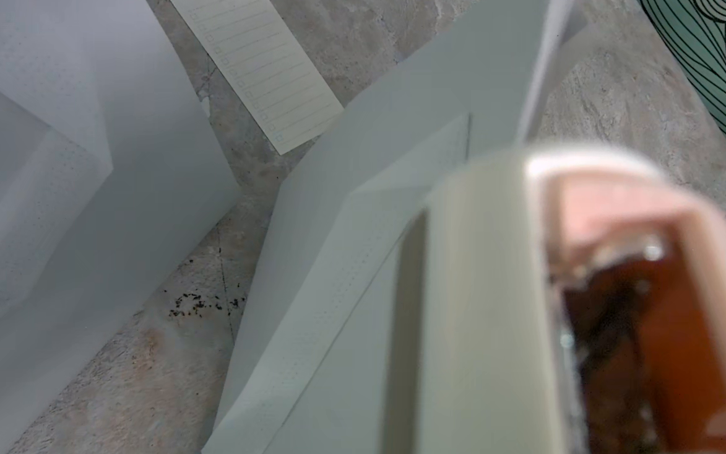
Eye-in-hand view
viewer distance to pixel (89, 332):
0.27 meters
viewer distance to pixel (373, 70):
0.39 meters
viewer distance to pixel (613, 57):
0.48 meters
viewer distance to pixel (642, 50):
0.50 meters
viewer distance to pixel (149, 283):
0.30 meters
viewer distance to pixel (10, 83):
0.16 meters
